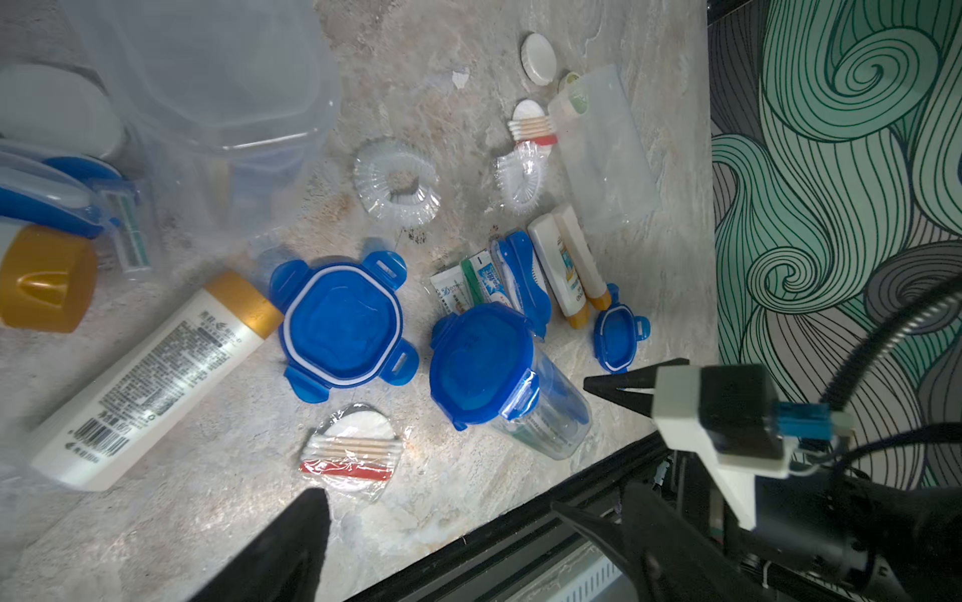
Between the blue lid seen at 482,341 and the white bottle seen at 118,417, the end-of-arm tool is nearest to the blue lid.
